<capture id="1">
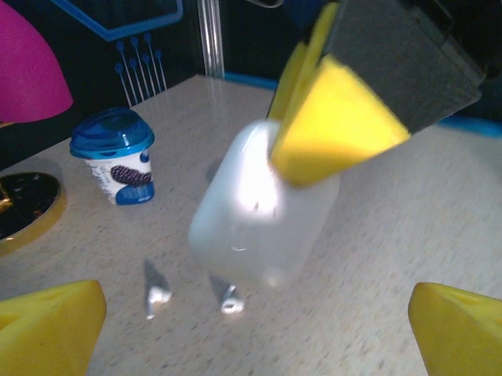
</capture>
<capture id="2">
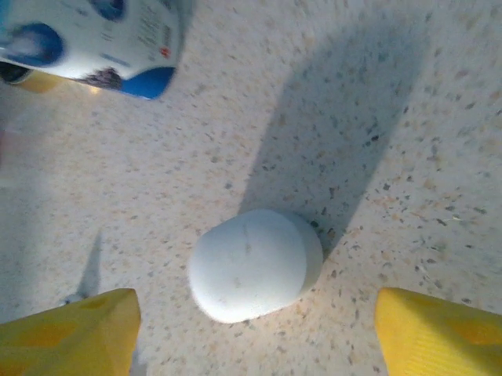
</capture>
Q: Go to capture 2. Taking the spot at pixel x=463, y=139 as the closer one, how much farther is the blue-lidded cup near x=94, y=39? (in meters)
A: It's 0.034m deeper.
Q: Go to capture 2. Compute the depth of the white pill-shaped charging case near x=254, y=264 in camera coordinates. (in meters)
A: It's about 0.118m away.
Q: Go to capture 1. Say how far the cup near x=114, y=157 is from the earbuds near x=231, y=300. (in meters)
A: roughly 0.211m
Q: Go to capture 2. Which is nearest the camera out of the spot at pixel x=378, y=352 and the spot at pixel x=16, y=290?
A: the spot at pixel x=378, y=352
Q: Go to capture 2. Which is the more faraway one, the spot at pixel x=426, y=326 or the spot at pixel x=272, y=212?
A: The spot at pixel x=272, y=212 is more distant.
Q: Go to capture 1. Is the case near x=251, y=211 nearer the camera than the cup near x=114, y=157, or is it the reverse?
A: The case, by the look of it.
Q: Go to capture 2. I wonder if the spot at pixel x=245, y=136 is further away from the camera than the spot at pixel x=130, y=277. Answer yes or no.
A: No.
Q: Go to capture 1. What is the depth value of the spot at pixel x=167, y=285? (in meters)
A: About 0.323m.
